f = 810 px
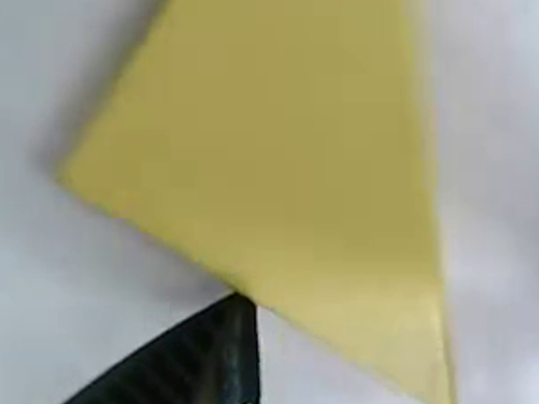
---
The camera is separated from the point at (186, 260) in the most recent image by 117 mm.
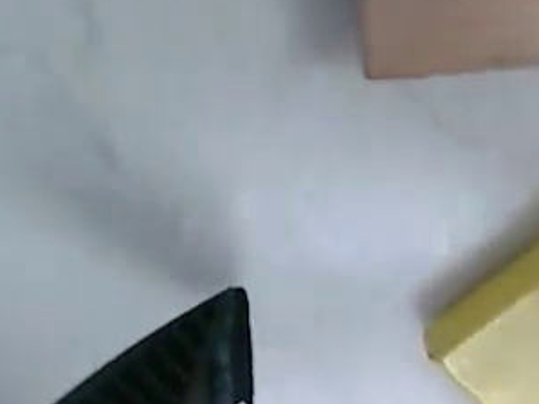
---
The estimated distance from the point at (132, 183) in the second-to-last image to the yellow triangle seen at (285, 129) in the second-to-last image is 22 mm.
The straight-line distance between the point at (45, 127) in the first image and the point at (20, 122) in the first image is 3 mm.
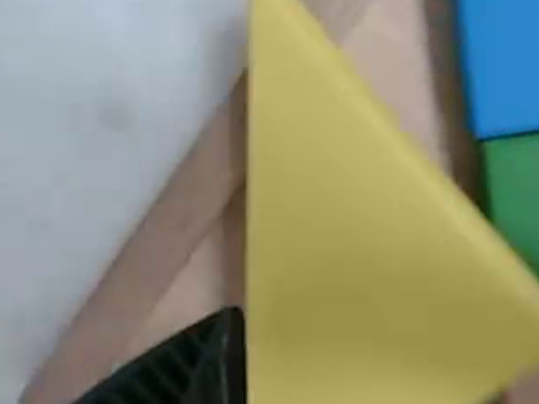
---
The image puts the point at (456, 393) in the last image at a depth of 129 mm.
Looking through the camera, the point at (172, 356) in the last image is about 111 mm away.
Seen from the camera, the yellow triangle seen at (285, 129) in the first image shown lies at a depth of 107 mm.
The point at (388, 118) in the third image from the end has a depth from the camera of 107 mm.
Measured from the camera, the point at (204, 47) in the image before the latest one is 107 mm away.
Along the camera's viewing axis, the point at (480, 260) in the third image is 122 mm out.
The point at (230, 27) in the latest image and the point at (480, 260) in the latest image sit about 53 mm from each other.
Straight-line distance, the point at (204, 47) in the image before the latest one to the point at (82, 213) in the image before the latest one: 30 mm.
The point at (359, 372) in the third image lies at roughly 131 mm from the camera.
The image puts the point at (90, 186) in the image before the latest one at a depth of 115 mm.
